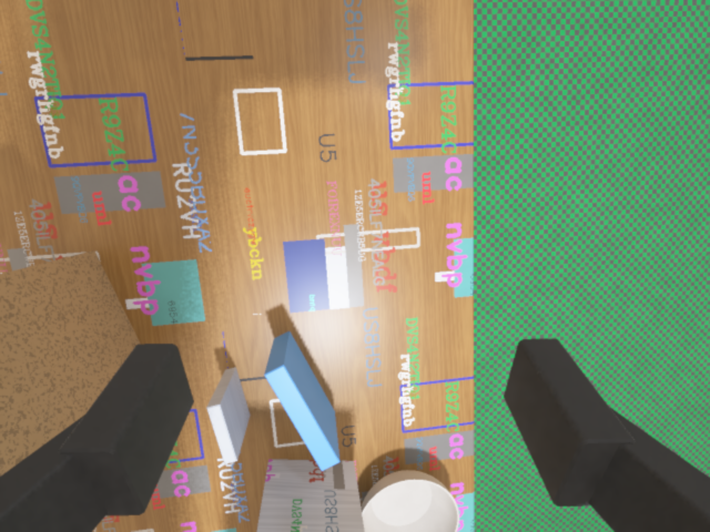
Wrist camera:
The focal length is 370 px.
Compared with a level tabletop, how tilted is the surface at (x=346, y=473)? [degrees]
90
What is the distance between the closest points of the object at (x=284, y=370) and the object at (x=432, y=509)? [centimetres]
7
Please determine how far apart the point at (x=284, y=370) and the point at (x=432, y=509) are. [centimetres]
25
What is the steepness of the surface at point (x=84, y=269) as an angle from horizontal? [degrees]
90
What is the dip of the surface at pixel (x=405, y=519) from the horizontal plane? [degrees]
1
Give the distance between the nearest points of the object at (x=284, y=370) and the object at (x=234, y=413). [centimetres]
4
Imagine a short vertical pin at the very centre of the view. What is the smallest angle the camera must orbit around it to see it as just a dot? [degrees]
13
